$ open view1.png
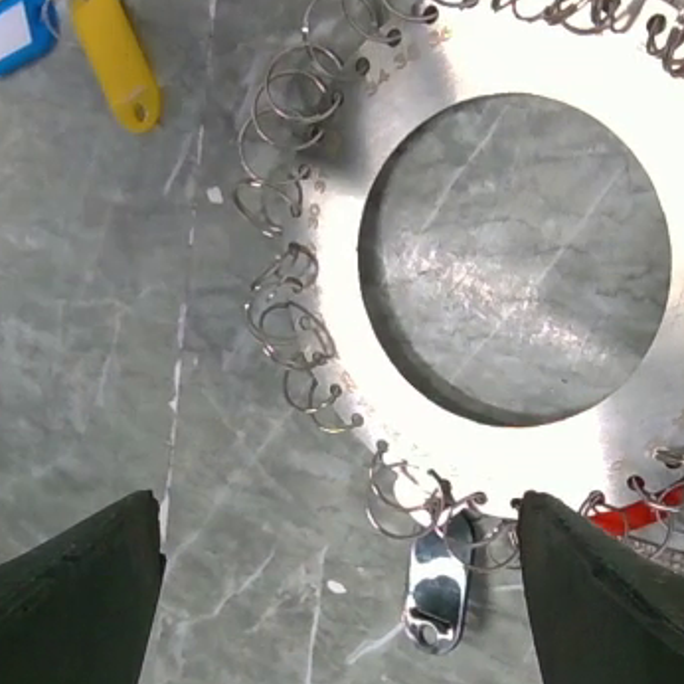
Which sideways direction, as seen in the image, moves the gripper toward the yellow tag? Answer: left
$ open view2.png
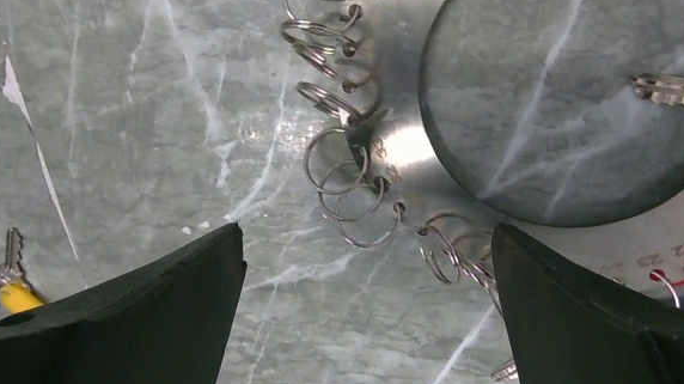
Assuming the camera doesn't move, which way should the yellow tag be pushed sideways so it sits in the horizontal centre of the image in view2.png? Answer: right
